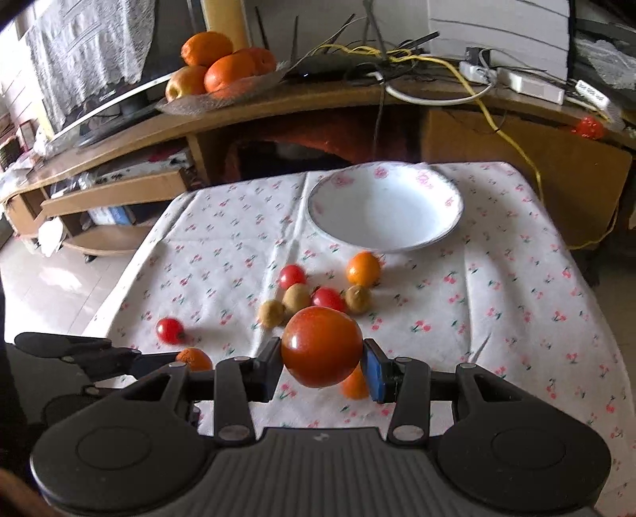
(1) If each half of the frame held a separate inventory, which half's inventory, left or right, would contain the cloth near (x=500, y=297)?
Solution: right
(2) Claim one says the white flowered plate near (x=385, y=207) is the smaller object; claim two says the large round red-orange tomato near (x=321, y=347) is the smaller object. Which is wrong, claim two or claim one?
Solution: claim one
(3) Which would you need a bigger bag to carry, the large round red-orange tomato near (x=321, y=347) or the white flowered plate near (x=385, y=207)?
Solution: the white flowered plate
